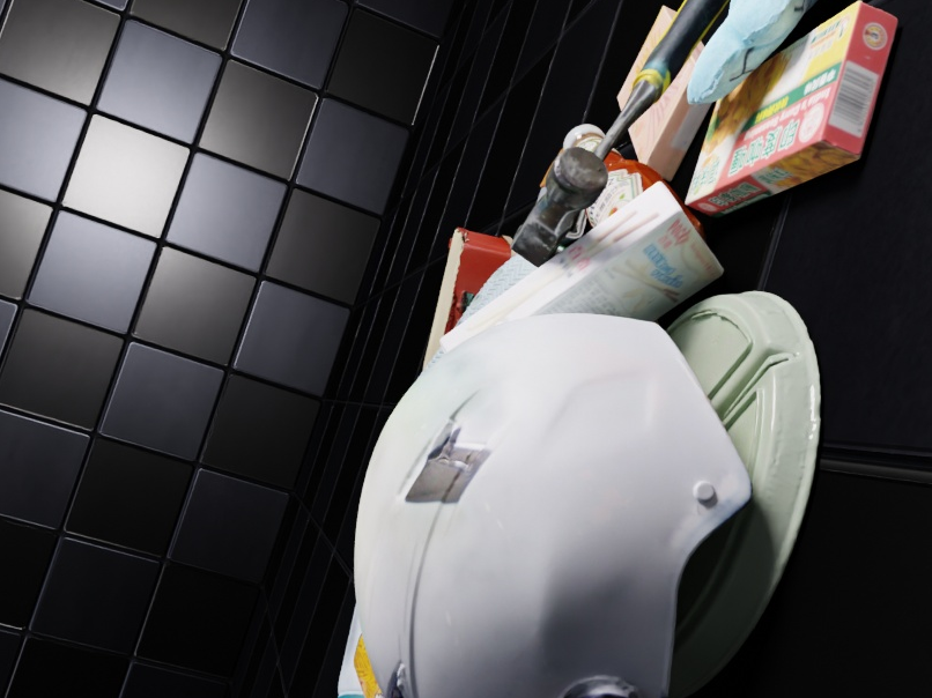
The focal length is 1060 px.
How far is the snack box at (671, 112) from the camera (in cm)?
81.2
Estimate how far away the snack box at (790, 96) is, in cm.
59.3
